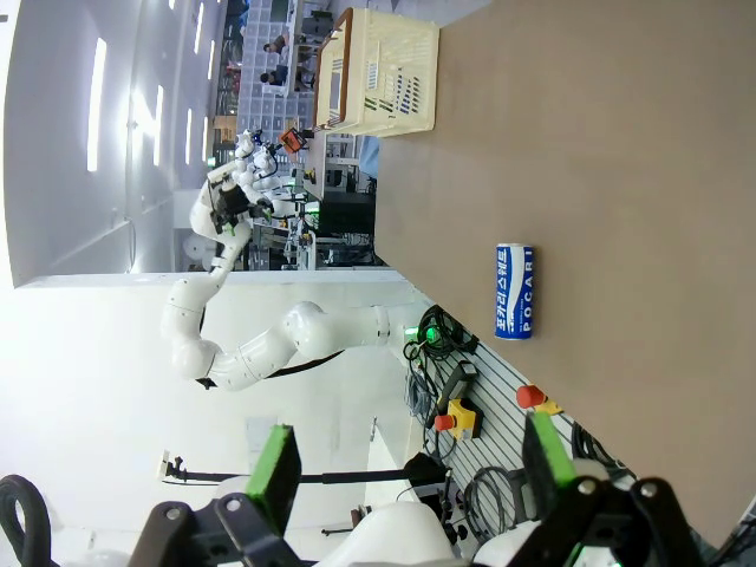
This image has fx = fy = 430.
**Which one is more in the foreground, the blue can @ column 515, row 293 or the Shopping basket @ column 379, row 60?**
the blue can

